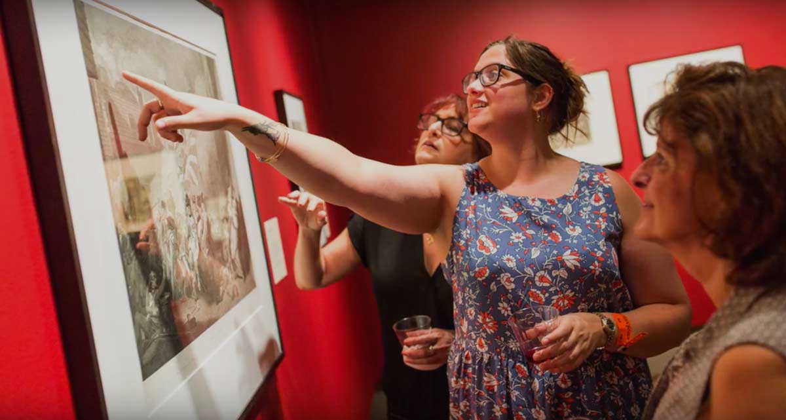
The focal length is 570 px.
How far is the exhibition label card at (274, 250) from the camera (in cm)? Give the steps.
Edge pixels: (269, 218), (280, 281)
Actual span ≈ 24.3 cm
Apparent span = √((280 − 269)² + (281 − 218)²) = 64 px
Distance from the camera = focal length × actual span / apparent span = 570 × 24.3 / 64 = 216.4 cm
